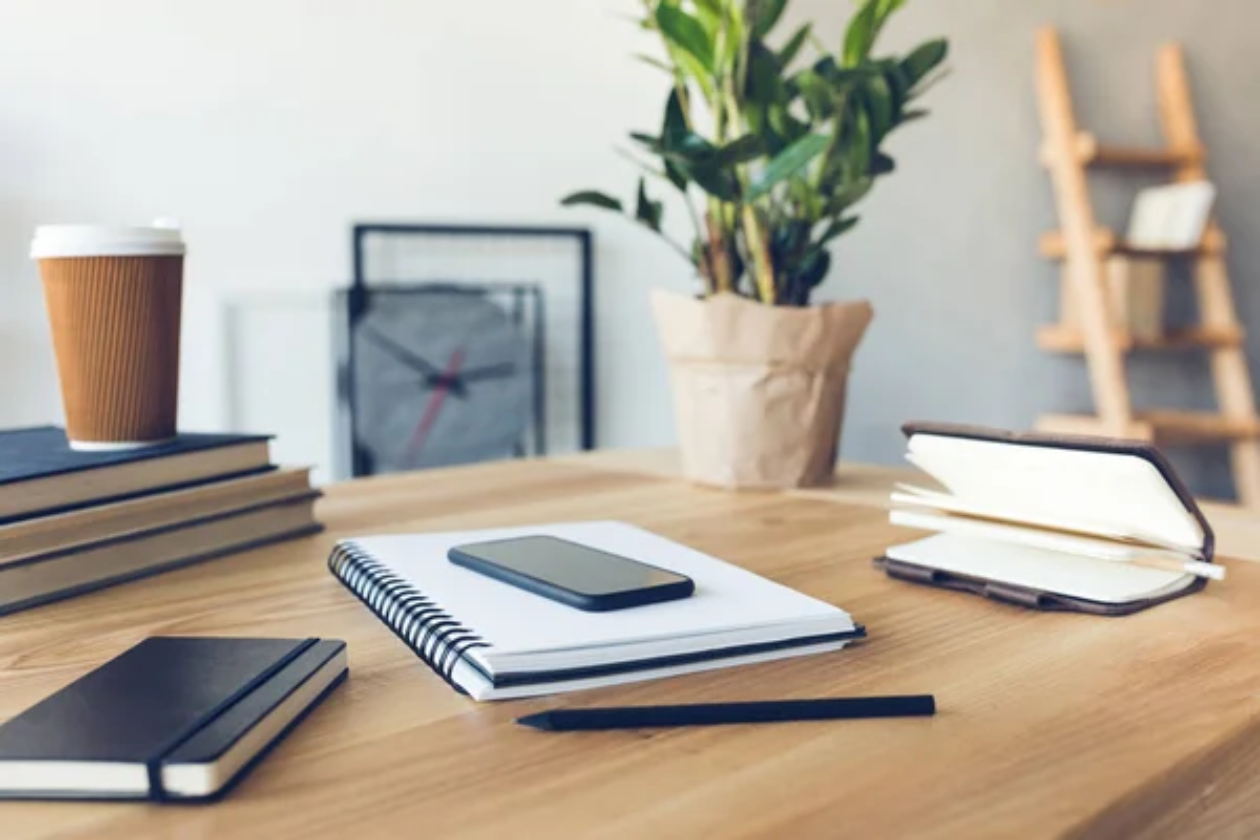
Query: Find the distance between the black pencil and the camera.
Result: around 649 millimeters
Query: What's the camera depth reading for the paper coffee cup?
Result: around 902 millimeters
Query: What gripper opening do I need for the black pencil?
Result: around 6 millimeters
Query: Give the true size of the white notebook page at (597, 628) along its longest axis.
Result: around 204 millimeters
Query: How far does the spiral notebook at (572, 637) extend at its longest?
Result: around 209 millimeters
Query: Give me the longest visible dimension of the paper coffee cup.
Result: around 110 millimeters
